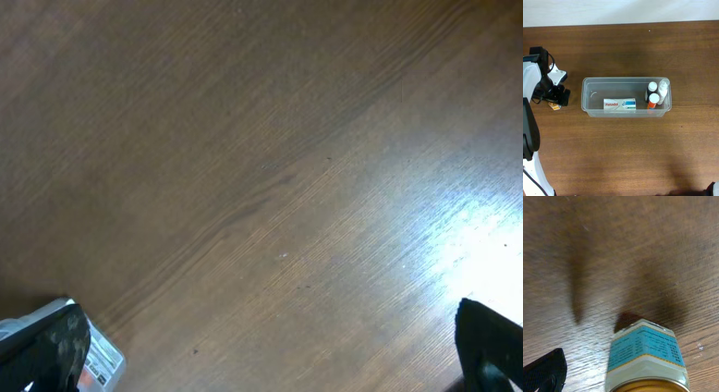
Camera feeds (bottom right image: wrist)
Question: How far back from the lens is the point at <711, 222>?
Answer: 0.079 m

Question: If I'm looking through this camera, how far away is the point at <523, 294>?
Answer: 0.103 m

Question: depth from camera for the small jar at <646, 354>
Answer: 0.078 m

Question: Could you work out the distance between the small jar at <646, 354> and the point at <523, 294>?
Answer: 0.073 m

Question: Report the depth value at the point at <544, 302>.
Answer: 0.105 m

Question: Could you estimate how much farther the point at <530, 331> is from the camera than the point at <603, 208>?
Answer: 0.034 m

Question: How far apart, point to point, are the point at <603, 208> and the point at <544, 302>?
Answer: 0.060 m

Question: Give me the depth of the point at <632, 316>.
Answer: 0.105 m

